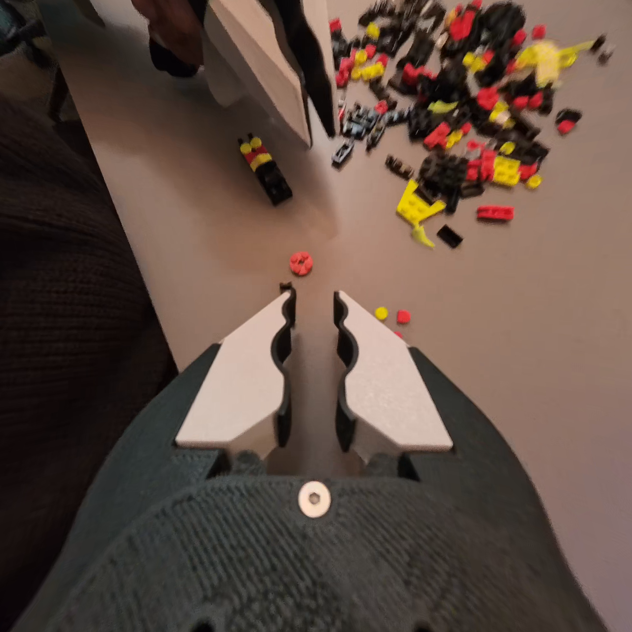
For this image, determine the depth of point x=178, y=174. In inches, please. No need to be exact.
8 in

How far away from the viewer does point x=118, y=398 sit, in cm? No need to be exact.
14 cm

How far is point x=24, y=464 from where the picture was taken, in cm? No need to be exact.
12 cm

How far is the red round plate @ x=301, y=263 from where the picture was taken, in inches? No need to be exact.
7 in

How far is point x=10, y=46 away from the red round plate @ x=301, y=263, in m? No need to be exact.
1.91 m

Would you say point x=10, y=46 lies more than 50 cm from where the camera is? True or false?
true

